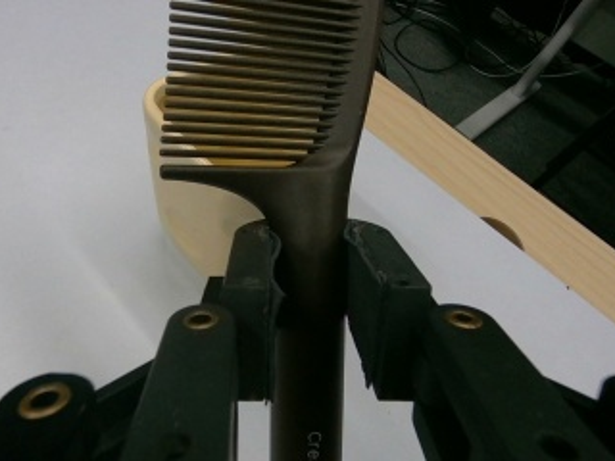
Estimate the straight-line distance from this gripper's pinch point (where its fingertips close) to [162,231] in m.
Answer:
0.181

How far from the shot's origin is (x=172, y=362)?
5.8 centimetres

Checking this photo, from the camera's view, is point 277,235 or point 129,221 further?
point 129,221

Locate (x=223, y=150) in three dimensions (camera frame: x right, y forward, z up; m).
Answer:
(-0.020, 0.099, 0.019)

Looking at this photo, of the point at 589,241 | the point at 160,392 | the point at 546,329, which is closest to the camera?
the point at 160,392

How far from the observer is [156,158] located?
19.3 centimetres

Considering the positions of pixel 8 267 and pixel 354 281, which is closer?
pixel 354 281

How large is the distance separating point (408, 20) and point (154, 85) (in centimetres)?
179.8

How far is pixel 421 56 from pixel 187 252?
1.603m

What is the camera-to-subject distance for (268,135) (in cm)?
9.9

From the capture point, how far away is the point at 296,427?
0.324 feet

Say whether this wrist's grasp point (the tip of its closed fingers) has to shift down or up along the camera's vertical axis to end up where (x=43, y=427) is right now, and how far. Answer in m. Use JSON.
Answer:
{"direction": "down", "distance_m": 0.019}

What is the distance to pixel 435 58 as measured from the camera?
1.618 meters

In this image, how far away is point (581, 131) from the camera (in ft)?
5.110

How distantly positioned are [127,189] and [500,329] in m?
0.262

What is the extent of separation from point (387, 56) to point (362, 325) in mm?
1644

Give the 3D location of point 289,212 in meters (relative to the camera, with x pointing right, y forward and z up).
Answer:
(-0.004, 0.096, 0.004)

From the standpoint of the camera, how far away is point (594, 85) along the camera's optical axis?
1733 millimetres

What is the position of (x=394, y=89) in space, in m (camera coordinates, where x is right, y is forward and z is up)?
(0.087, 0.429, 0.143)

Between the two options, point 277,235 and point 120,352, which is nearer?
point 277,235

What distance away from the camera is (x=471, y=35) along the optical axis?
1.542m

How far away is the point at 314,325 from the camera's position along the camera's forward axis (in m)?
0.097

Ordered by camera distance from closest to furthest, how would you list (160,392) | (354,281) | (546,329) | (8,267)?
1. (160,392)
2. (354,281)
3. (8,267)
4. (546,329)

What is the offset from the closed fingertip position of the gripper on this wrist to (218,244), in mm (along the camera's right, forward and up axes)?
(-44, 92, -1)

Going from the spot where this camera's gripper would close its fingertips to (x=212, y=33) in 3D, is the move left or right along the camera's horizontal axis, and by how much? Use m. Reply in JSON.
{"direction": "left", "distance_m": 0.022}

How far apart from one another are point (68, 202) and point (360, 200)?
0.665 feet

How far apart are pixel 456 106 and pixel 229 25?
5.057 ft
